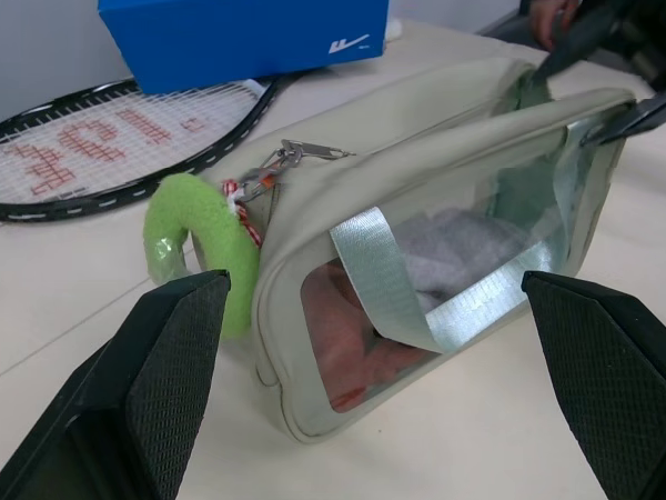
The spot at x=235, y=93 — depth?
Somewhere near 21.5 in.
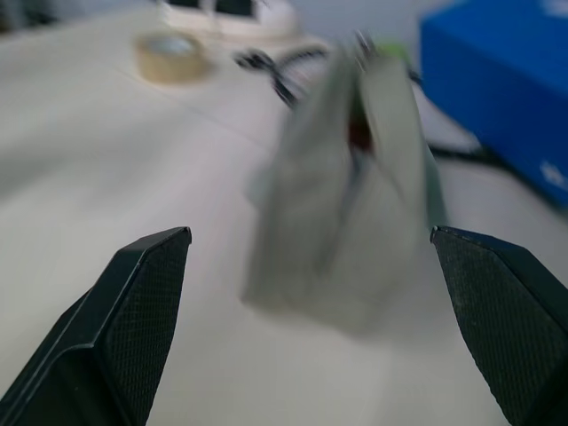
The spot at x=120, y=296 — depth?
Somewhere near 2.5 in.
